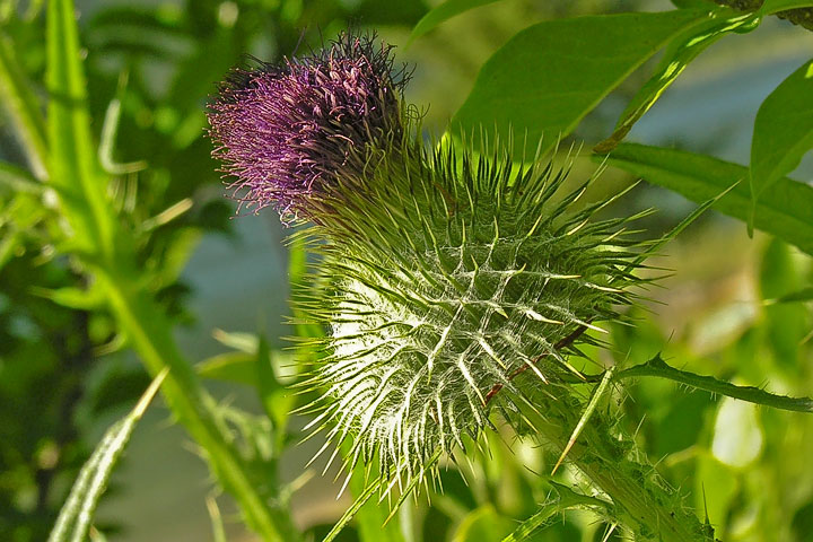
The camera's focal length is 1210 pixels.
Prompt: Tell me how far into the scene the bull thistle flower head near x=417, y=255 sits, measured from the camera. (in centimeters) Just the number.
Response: 12.7

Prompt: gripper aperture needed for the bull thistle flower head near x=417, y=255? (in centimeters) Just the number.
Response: 3.5

